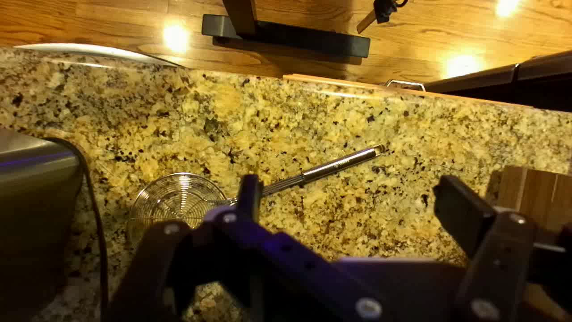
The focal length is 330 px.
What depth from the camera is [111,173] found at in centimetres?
50.0

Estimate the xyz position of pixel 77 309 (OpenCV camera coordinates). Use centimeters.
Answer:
(-33.5, 23.5, 52.2)

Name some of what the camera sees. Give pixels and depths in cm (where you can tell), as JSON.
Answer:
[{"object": "wire strainer", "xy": [319, 170]}, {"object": "counter", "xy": [277, 116], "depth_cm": 50.7}]

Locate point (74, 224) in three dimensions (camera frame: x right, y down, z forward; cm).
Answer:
(-32.9, 9.6, 50.4)

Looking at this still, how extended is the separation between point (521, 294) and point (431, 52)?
60.65 inches

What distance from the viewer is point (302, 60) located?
1.387 meters

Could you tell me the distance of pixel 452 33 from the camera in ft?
4.634

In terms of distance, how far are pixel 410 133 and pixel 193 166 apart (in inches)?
13.64

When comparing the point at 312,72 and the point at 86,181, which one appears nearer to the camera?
the point at 86,181

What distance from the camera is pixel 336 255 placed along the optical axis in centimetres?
53.8

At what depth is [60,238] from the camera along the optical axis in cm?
47.9

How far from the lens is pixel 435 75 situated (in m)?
1.432

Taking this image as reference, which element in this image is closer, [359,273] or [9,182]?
[359,273]

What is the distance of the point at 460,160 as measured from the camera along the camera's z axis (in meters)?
0.532

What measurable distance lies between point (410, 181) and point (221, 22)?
1073mm

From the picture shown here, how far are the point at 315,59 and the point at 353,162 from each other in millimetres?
983

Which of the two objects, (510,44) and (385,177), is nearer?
(385,177)

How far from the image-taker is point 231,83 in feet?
1.630
